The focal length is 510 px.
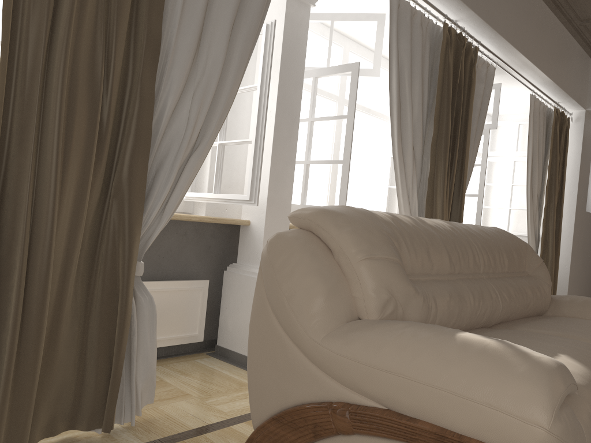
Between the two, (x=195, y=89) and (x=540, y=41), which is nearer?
(x=195, y=89)

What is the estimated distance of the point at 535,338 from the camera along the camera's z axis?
1.89m

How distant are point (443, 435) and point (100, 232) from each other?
129 cm

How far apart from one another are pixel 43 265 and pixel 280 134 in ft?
5.36

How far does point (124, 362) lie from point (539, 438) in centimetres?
141

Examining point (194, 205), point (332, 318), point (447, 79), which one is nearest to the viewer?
point (332, 318)

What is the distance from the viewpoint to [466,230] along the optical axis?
2.40 m

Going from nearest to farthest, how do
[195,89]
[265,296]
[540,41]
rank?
[265,296], [195,89], [540,41]

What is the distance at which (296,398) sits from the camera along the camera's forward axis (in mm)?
1584

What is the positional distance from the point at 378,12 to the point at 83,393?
2.97 meters

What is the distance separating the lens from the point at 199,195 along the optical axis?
9.27 feet

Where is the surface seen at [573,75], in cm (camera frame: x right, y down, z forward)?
(276, -144, 507)

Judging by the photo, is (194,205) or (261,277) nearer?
(261,277)

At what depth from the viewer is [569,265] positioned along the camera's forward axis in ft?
18.0

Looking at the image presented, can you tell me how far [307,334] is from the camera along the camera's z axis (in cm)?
156

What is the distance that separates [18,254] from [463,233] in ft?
5.84

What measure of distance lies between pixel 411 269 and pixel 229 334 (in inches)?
55.7

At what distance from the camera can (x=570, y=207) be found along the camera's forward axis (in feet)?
18.1

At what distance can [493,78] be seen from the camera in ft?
13.3

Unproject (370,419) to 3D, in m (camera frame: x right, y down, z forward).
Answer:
(0.20, 0.53, 1.37)

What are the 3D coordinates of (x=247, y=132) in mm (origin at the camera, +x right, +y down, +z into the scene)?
(-299, -554, 3180)

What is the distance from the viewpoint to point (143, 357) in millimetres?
1930

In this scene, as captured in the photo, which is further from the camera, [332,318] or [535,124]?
[535,124]
